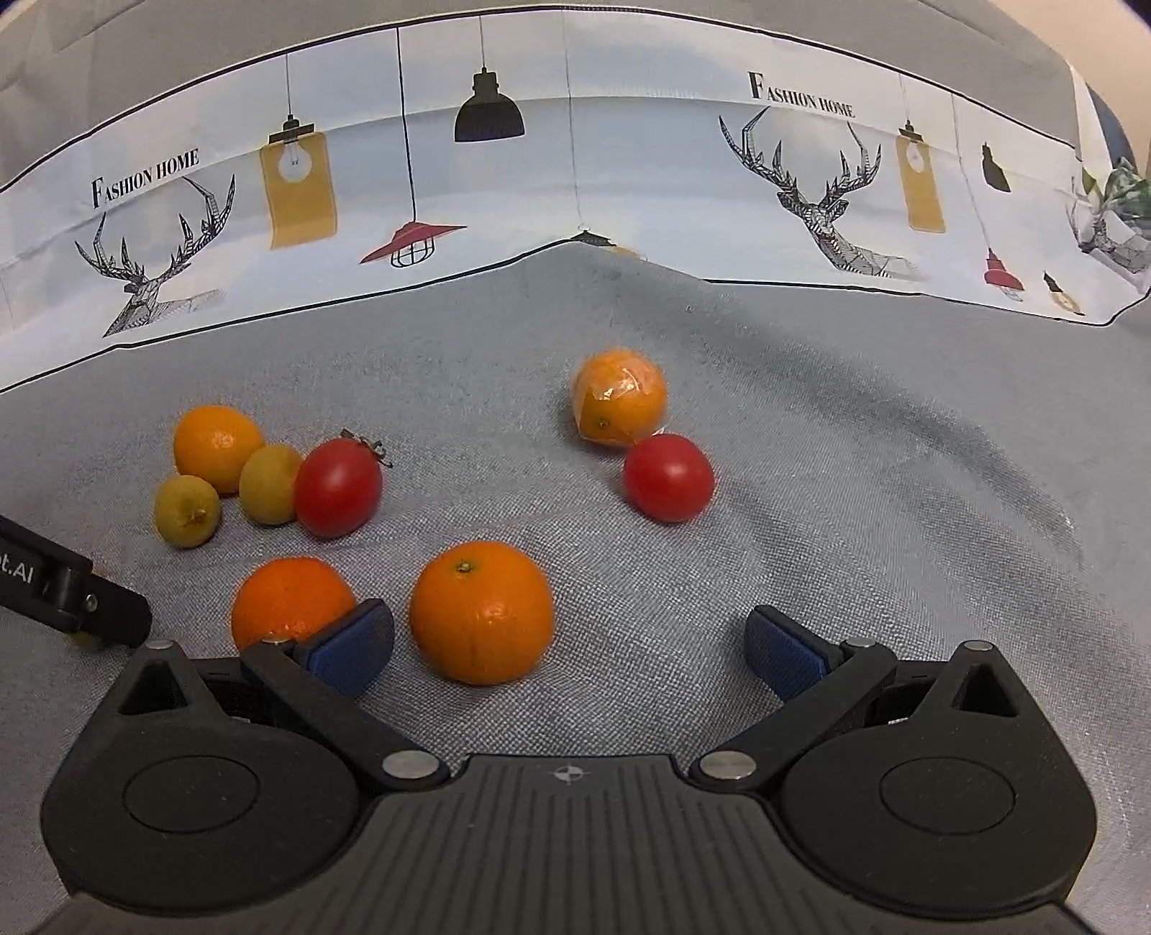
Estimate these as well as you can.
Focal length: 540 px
Determine the physical width of the lone tomato at <667, 477>. A rough figure will do. Reply in plain English.
Maybe 30 mm.

Which is further into the scene, the white patterned tablecloth at <504, 180> or the lone tomato at <667, 477>? Reply in plain English.
That would be the white patterned tablecloth.

If you measured straight from the lone tomato at <667, 477> to the stemmed tomato at <337, 487> with a ruler, what would you get? A rough figure will do. Reply in plain English.
I'd say 102 mm.

